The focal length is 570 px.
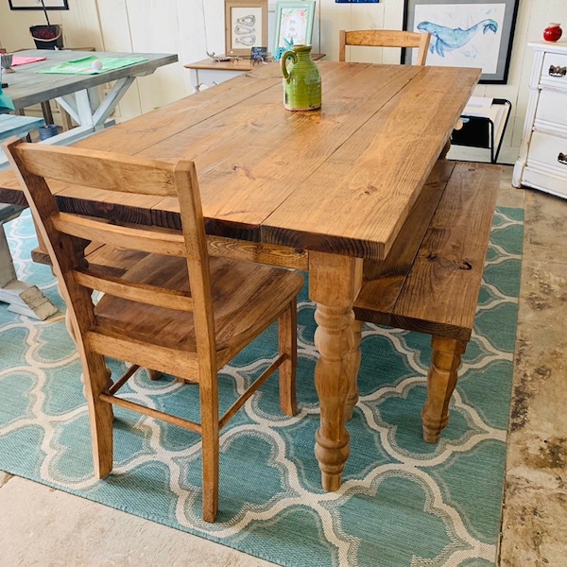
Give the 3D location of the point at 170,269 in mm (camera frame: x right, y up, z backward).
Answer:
(-305, 37, -1549)

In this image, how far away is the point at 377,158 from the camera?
1434mm

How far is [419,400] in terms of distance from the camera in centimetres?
180

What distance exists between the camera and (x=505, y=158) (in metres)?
3.53

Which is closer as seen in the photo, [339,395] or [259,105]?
[339,395]

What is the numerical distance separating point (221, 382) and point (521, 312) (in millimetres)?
1169

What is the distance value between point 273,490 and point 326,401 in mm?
317

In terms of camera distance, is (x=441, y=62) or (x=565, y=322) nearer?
(x=565, y=322)

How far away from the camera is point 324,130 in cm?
164

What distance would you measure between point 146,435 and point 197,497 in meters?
0.30

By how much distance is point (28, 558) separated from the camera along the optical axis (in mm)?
1332

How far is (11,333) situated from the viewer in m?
2.16

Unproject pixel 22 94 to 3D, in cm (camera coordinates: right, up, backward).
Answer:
(-106, 77, -233)

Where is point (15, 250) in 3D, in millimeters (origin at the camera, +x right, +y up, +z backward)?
(-1298, 158, -2775)

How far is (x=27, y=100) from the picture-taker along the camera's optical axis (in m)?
2.31

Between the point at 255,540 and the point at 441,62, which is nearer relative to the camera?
the point at 255,540

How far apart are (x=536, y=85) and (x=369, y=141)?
1.87m

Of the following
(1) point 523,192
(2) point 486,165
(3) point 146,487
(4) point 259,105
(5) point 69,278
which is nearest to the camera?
(5) point 69,278

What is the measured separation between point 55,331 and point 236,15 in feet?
7.99

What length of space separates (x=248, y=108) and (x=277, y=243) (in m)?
0.93

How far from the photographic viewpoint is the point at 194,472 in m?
1.55

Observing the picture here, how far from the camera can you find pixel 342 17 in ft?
11.7

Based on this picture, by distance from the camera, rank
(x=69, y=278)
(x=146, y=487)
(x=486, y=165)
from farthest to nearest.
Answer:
1. (x=486, y=165)
2. (x=146, y=487)
3. (x=69, y=278)
